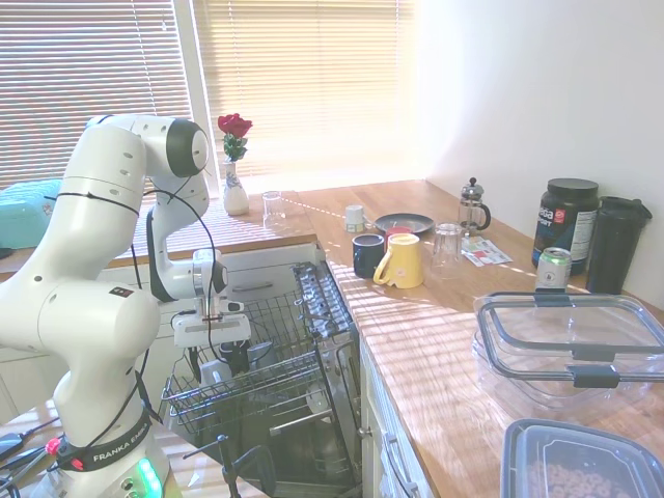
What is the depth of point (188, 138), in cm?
69.4
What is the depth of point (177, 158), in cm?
69.4
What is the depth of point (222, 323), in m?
1.106
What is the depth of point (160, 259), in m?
0.952
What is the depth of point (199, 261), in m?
1.012
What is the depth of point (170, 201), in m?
0.845
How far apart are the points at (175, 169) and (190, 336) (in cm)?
53.2
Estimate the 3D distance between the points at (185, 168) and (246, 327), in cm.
53.9
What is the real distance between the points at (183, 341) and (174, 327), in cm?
4.4
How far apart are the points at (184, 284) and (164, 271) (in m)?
0.056
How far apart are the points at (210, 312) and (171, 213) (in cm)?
32.3
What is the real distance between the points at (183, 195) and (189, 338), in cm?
42.7
